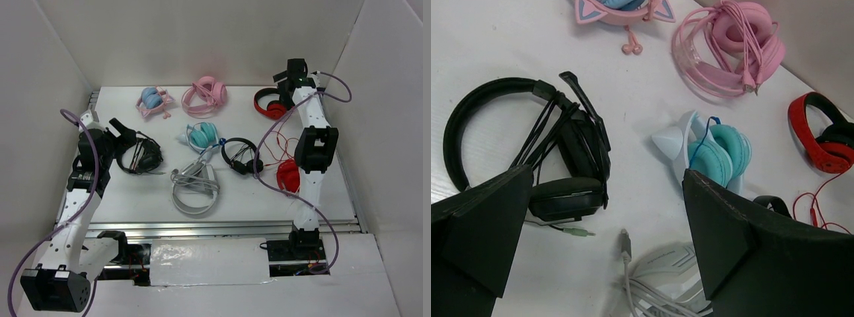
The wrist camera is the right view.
the black headset at (530, 139) approach depth from fingertips: 139 millimeters
sideways alignment to the black headset at (530, 139): Left: 98 millimeters
